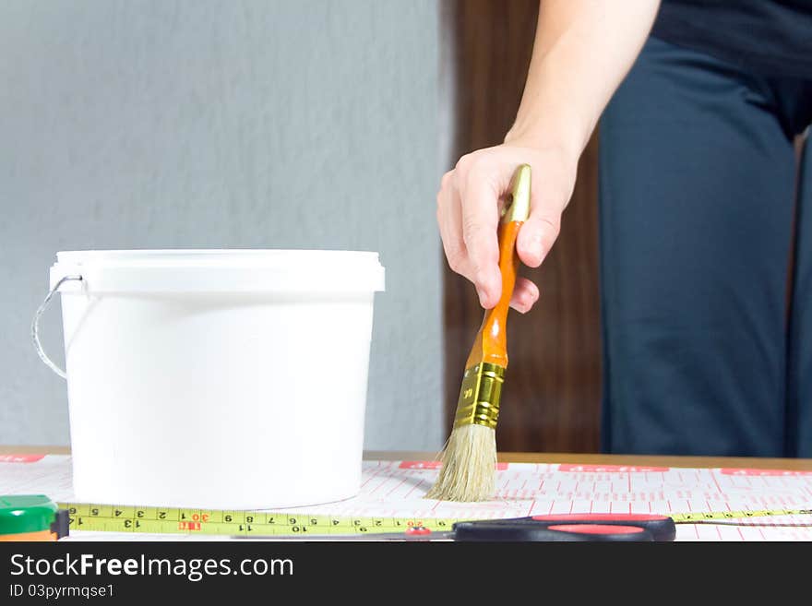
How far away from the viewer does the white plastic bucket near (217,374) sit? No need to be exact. 77 centimetres, roughly.
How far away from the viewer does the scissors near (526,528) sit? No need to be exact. 70 centimetres, roughly.
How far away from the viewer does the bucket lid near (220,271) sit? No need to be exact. 76 centimetres, roughly.
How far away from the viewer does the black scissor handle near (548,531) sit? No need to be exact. 70 centimetres, roughly.
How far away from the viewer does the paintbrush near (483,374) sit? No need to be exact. 81 centimetres, roughly.
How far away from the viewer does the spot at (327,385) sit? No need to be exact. 80 centimetres, roughly.
